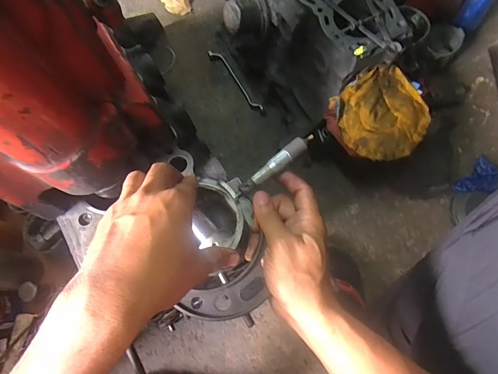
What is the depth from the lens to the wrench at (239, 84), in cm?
82.3
